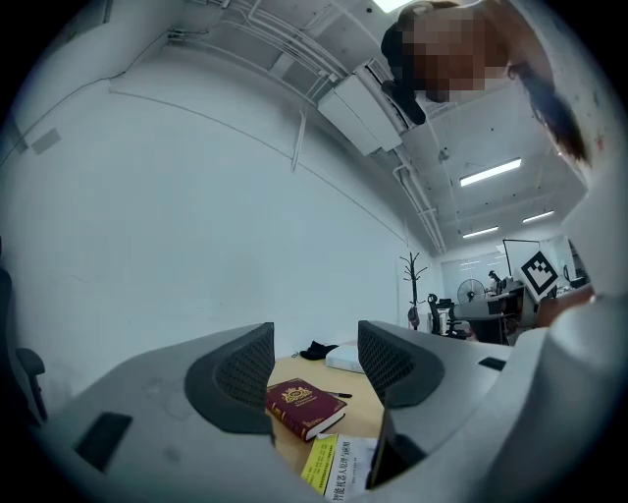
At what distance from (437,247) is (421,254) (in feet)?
4.592

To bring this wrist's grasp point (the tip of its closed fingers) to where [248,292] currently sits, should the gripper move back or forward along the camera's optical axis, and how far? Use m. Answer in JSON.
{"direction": "forward", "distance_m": 0.582}

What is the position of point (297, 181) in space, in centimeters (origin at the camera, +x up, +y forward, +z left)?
(52.6, 105.3, 13.8)

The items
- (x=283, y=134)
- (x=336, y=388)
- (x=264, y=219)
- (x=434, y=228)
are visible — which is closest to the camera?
(x=336, y=388)

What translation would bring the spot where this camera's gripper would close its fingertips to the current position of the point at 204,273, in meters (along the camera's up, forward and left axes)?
(-0.048, 0.465, 0.510)

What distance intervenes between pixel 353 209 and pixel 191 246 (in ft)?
4.566

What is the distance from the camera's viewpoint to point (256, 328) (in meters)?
0.084

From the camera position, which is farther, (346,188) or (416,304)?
(416,304)

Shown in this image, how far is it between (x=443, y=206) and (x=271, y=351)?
5290 mm

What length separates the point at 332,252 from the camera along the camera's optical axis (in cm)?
114.2

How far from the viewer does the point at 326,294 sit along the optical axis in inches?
40.24

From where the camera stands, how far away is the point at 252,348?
0.069m

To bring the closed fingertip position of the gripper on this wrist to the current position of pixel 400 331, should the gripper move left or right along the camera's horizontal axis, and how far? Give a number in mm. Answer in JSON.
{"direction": "right", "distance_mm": 39}

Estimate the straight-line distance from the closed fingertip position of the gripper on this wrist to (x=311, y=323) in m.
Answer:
0.885

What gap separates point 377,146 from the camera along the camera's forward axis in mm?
1507

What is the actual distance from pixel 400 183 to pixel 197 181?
7.786ft

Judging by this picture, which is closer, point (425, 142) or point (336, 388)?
point (336, 388)

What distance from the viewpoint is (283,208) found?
0.924 metres

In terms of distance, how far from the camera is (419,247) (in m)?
3.297

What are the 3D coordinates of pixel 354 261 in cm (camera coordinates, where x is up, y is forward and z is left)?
(-9.7, 131.8, -34.9)

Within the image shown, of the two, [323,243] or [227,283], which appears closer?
[227,283]

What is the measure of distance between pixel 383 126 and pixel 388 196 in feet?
4.365

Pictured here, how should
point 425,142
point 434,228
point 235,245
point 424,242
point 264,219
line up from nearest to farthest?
point 235,245, point 264,219, point 425,142, point 434,228, point 424,242

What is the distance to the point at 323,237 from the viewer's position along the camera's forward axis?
43.80 inches

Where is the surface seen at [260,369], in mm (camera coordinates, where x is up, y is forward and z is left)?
(-71, 72, 33)

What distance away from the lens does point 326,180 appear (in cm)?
128.3

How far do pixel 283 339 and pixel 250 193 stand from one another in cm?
85.7
